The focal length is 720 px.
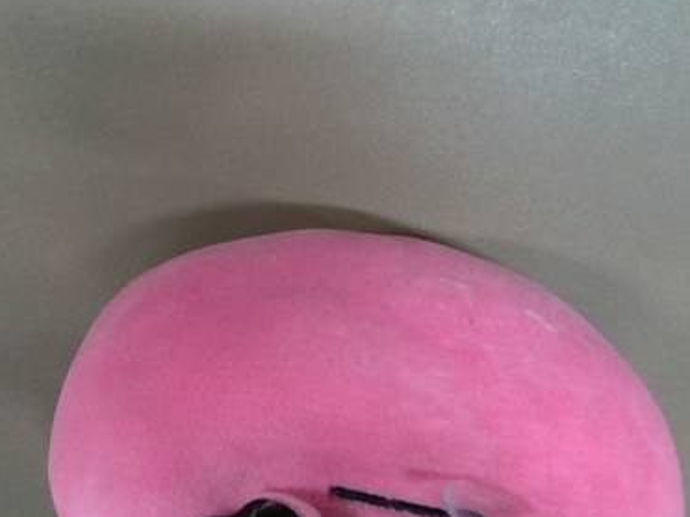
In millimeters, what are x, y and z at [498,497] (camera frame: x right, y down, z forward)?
(40, 62, 184)

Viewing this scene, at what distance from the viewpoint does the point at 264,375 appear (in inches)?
7.28

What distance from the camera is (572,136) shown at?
23.9 centimetres

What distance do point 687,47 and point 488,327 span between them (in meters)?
0.108

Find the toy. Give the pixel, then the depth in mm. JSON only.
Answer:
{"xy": [384, 390], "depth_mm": 187}

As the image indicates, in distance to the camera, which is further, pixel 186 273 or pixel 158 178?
pixel 158 178

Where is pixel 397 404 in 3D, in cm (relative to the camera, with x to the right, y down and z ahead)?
(1.4, 3.8, 18.6)

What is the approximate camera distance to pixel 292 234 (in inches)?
9.06

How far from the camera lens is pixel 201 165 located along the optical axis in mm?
241

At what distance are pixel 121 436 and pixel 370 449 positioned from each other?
66 mm

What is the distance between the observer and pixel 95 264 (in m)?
0.251

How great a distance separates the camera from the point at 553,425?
0.191 meters

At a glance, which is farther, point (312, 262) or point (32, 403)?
point (32, 403)

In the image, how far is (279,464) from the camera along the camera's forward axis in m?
0.181

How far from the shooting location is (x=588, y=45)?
0.231 metres

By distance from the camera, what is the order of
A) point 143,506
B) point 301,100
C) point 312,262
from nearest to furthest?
point 143,506
point 312,262
point 301,100

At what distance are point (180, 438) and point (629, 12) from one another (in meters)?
0.181

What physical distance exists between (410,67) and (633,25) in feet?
0.220
